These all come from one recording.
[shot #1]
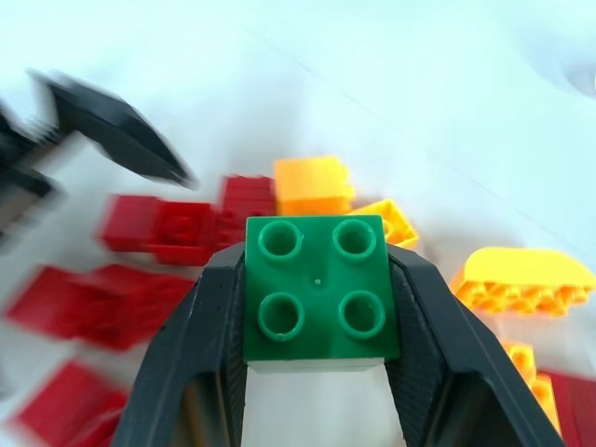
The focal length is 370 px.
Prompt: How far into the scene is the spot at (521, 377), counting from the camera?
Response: 5.8cm

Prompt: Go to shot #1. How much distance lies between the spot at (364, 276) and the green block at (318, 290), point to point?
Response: 1.0cm

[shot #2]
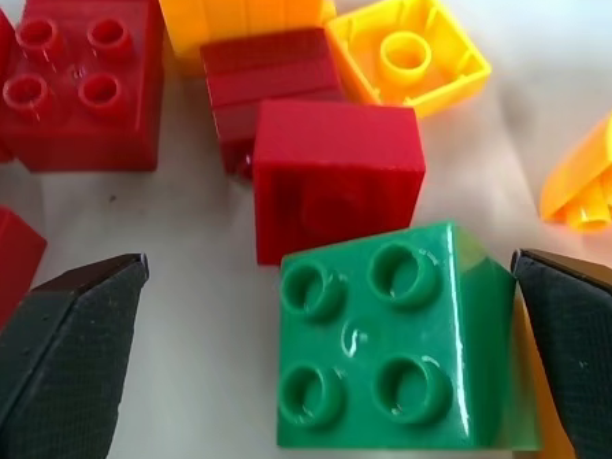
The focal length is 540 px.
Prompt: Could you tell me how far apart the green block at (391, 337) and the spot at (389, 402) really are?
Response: 0.9cm

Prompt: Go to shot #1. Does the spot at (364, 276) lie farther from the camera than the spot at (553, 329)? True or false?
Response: false

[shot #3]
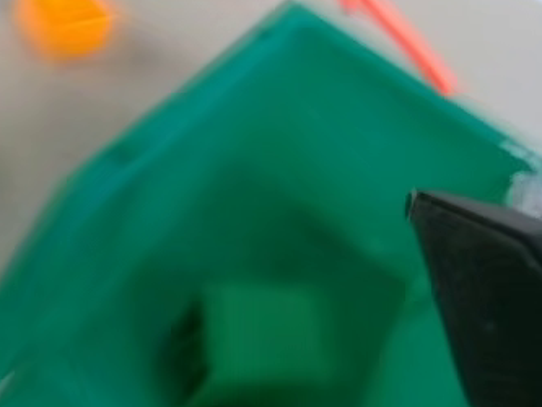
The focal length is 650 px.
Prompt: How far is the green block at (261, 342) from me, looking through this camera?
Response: 19.0cm

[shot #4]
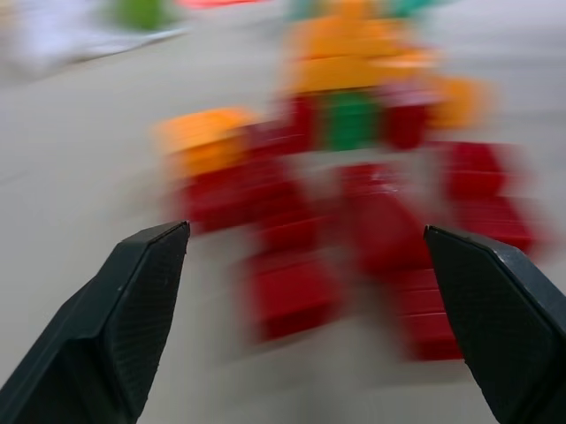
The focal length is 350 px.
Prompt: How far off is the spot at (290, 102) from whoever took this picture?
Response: 20.6cm

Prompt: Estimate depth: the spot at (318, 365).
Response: 11.0cm

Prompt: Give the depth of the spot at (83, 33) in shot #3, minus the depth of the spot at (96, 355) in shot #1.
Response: 11.1cm

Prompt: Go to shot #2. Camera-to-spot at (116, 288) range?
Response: 8.6cm

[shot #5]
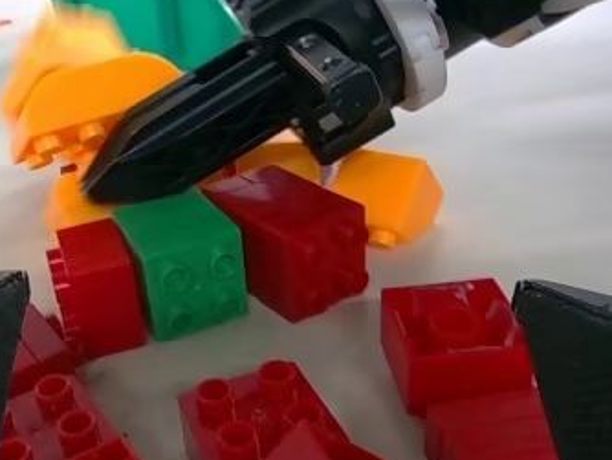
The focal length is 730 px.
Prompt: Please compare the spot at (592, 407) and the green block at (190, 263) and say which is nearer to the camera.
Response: the spot at (592, 407)

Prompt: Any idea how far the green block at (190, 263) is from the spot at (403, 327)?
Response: 6.2cm

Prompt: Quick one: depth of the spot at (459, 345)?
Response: 17.5cm

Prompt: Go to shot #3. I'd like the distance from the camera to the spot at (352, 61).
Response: 23.9cm

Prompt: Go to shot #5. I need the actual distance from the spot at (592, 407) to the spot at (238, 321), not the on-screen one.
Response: 14.2cm

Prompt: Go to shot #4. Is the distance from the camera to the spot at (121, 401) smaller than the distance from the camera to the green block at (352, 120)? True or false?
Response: true

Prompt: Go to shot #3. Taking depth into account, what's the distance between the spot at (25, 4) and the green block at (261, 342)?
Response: 20.2cm

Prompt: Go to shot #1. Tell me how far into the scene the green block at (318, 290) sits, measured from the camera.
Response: 7.9cm

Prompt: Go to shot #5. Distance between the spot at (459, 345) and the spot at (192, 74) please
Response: 11.3cm

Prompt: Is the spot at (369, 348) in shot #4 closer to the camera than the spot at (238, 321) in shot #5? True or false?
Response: true

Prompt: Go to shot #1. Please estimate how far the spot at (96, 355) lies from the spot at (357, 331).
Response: 15.0cm

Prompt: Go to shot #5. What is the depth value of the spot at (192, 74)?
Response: 22.1cm

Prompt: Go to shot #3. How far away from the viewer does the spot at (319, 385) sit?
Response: 19.7cm

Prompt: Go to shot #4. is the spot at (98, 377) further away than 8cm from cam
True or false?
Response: false

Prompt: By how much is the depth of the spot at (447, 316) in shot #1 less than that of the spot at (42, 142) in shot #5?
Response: 15.9cm

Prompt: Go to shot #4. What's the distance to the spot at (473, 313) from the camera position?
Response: 7.8cm

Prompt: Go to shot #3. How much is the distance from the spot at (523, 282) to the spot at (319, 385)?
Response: 12.9cm

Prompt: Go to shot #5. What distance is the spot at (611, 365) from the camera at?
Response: 8.4cm

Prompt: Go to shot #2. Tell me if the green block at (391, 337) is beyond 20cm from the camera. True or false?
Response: false

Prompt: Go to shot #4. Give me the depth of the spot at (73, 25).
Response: 37.5cm

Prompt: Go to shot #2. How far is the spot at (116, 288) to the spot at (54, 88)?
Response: 5.3cm

